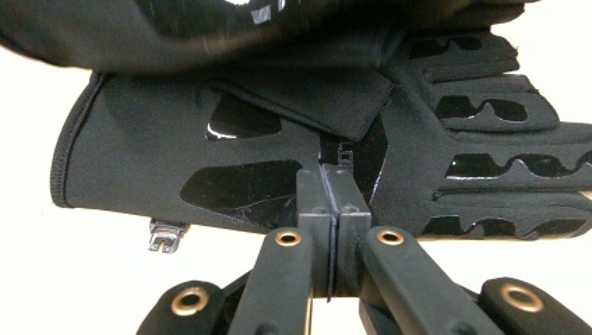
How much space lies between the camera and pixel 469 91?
0.138 metres

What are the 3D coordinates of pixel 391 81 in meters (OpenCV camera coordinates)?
(0.044, -0.039, 0.140)

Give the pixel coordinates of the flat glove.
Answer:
[175, 140]

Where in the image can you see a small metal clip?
[165,236]

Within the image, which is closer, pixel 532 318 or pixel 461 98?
pixel 532 318

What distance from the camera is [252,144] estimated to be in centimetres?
12.7

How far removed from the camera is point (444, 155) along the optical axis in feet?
0.397

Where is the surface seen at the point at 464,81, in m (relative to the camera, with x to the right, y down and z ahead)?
(0.080, -0.041, 0.143)

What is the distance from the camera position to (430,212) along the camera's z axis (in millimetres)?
114

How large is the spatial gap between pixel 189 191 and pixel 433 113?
0.107 metres

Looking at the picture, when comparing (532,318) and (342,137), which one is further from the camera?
(342,137)

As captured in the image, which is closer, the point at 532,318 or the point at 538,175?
the point at 532,318

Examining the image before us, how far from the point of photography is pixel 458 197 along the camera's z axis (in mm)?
115

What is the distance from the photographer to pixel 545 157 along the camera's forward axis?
0.393ft

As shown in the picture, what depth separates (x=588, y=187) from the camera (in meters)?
0.129

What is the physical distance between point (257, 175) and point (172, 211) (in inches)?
1.38

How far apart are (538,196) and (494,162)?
2.0 centimetres

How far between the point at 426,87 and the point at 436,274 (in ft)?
0.350

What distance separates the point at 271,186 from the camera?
12.1 centimetres
